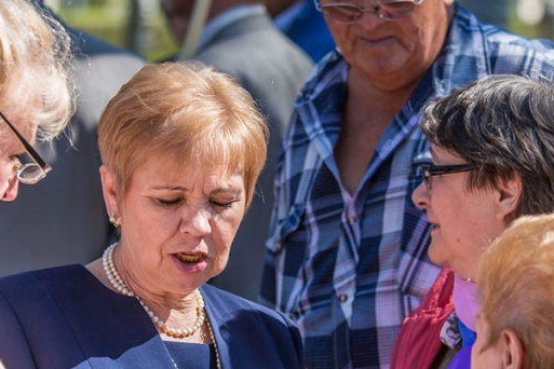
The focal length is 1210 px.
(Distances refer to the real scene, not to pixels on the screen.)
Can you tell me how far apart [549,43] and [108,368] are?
6.05ft

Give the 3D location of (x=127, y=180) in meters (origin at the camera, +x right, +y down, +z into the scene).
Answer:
(-0.33, -0.01, 2.69)

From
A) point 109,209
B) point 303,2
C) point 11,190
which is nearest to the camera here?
point 11,190

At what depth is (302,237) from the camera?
12.5 ft

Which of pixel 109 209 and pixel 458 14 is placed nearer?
pixel 109 209

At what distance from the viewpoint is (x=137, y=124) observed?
2.65 m

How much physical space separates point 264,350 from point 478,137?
695 millimetres

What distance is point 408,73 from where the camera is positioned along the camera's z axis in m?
3.68

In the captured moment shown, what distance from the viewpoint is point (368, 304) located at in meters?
3.46

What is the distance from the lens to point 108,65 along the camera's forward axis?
13.8 feet

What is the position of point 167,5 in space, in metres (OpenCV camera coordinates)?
(-0.49, -0.80, 5.45)

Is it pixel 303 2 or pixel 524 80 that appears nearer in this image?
pixel 524 80

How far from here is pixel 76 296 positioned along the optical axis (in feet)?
8.67

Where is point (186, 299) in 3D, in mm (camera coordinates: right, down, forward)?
(-212, 269, 2810)

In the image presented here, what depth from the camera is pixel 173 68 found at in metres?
2.74

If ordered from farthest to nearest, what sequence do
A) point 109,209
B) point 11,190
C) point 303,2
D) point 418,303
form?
point 303,2, point 418,303, point 109,209, point 11,190

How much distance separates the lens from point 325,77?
3.97 m

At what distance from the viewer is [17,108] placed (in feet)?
6.69

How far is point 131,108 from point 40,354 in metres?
0.57

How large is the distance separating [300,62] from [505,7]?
300 cm

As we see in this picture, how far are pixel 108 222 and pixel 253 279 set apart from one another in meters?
0.77

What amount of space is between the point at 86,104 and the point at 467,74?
4.15ft

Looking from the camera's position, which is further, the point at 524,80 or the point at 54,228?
the point at 54,228
